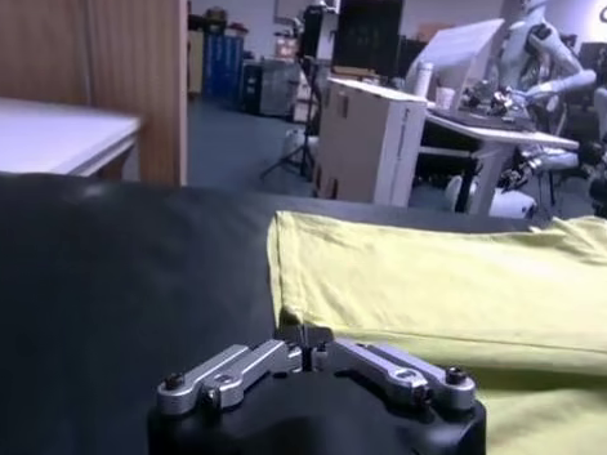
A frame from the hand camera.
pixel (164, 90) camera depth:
1.000 metres
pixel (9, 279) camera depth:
0.322 metres
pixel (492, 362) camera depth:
0.296 metres
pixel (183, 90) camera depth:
0.976 metres
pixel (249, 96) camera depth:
6.423 metres
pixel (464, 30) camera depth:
2.625 metres
